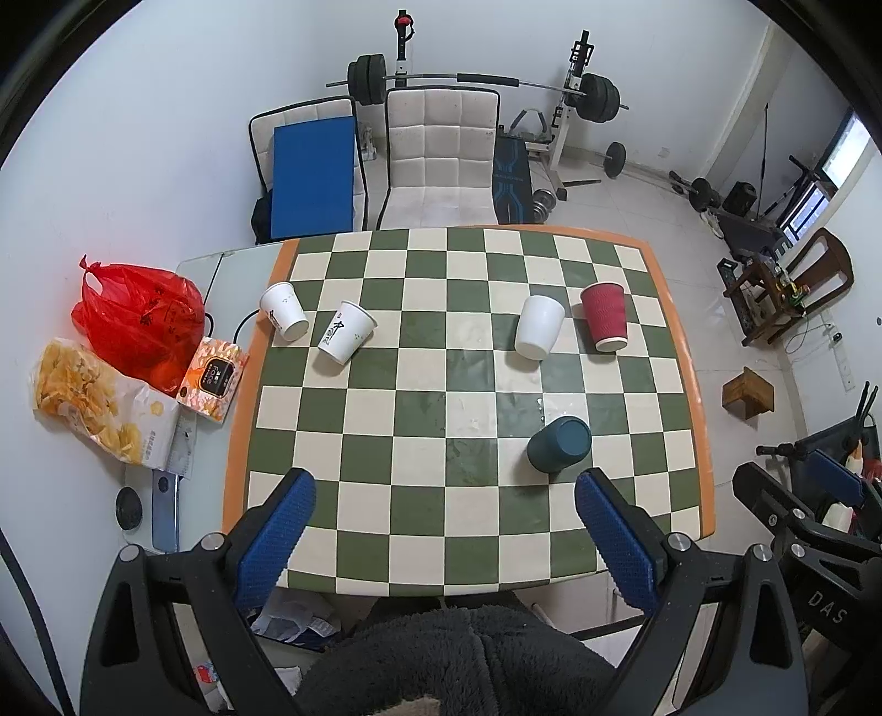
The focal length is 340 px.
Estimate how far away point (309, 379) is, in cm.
54.1
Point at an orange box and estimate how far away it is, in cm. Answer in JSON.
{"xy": [213, 378], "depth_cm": 47.8}
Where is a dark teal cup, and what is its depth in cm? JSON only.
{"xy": [559, 444], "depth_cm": 40.6}
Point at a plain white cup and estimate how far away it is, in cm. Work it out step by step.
Pixel: (539, 326)
Opposite edges: (527, 358), (548, 296)
Apparent size = sqrt((548 - 527)**2 + (358 - 296)**2) = 65 px
Actual size ~ 10.9 cm
Distance = focal length * actual size / apparent size = 340 * 10.9 / 65 = 57.0 cm
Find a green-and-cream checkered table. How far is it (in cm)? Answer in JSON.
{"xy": [683, 352], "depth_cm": 58.3}
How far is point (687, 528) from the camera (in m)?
0.448
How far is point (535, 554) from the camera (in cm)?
44.3
